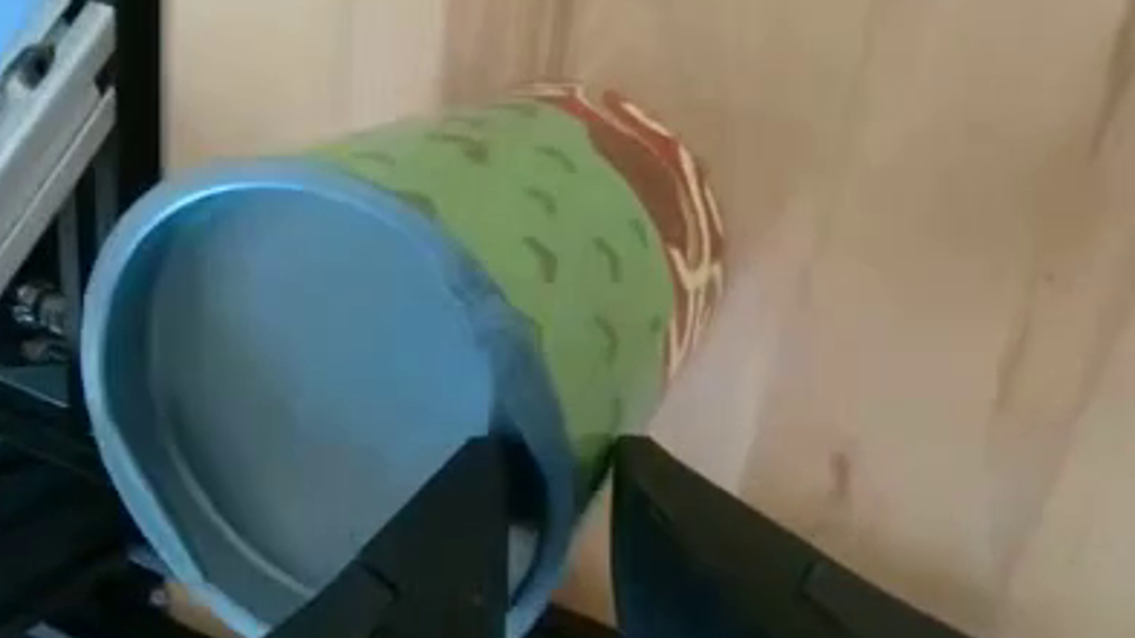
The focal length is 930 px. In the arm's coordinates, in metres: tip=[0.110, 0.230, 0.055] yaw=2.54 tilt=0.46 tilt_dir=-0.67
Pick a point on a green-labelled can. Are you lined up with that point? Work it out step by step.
Green-labelled can: pixel (402, 362)
Going straight down, the gripper lands at: (685, 326)
Error right in the picture: about -0.019 m
Error up in the picture: about 0.012 m, ignoring height (the point only appears below the landing spot because of the viewpoint)
Picture right, in the arm's axes = (cos(yaw), sin(yaw)) = (cos(2.54), sin(2.54)) = (-0.824, 0.566)
Picture up, in the arm's axes = (-sin(yaw), cos(yaw)) = (-0.566, -0.824)
Move = error right * picture right + error up * picture up = -0.019 * (-0.824, 0.566) + 0.012 * (-0.566, -0.824) = (0.009, -0.021) m
Target = tip + move = (0.110, 0.230) + (0.009, -0.021) = (0.119, 0.209) m
Length of the move = sqrt(0.009^2 + (-0.021)^2) = 0.023 m
Lined up (within 0.02 m)? 0.023 >= 0.02, so no
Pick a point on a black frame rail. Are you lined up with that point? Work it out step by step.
Black frame rail: pixel (102, 15)
Going straight down, the gripper lands at: (685, 326)
Error right in the picture: about -0.135 m
Error up in the picture: about 0.048 m
Picture right, in the arm's axes = (cos(yaw), sin(yaw)) = (cos(2.54), sin(2.54)) = (-0.824, 0.566)
Picture up, in the arm's axes = (-sin(yaw), cos(yaw)) = (-0.566, -0.824)
Move = error right * picture right + error up * picture up = -0.135 * (-0.824, 0.566) + 0.048 * (-0.566, -0.824) = (0.084, -0.116) m
Target = tip + move = (0.110, 0.230) + (0.084, -0.116) = (0.194, 0.114) m
Length of the move = sqrt(0.084^2 + (-0.116)^2) = 0.143 m
Lined up (within 0.02 m)? 0.143 >= 0.02, so no
